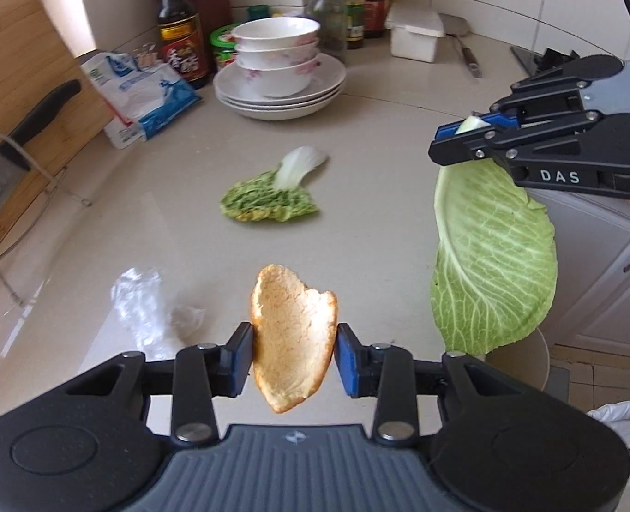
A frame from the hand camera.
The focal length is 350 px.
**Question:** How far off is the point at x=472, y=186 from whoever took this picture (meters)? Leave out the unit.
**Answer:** 0.203

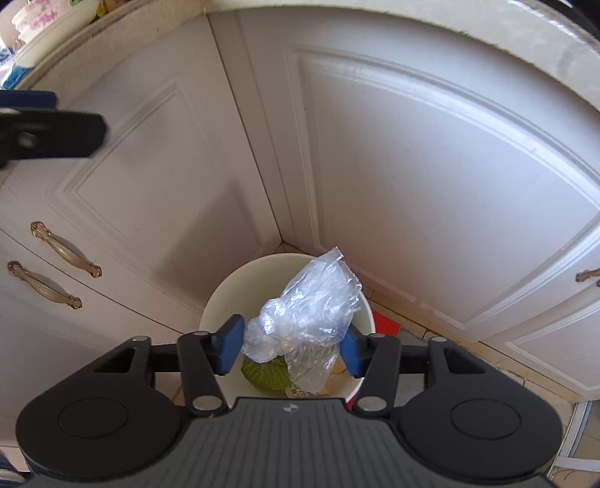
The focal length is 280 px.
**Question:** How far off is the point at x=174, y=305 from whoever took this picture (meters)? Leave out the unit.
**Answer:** 0.545

